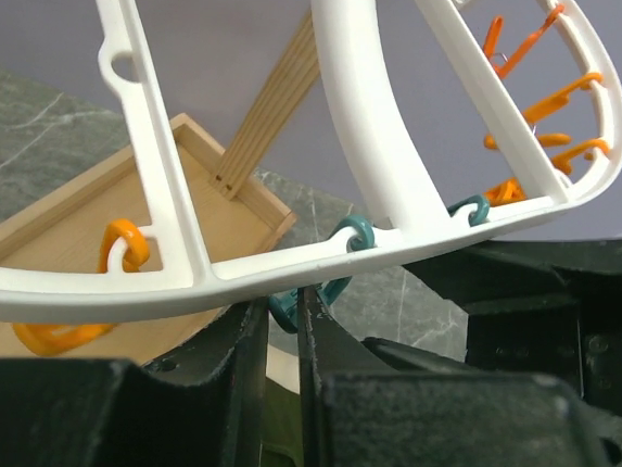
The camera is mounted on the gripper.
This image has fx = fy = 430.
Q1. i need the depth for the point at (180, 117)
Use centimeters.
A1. I'd say 63.1 centimeters.

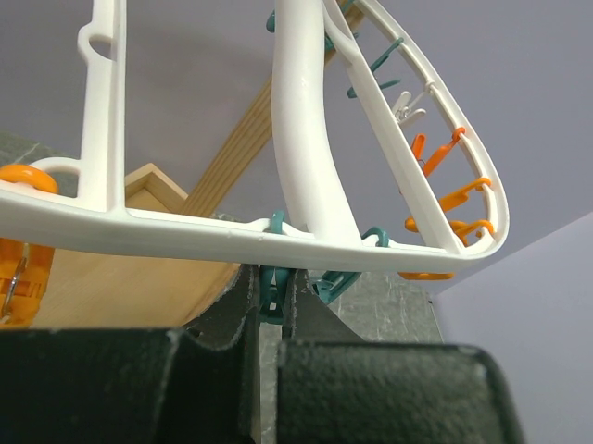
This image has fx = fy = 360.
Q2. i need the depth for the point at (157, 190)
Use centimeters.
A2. I'd say 63.8 centimeters.

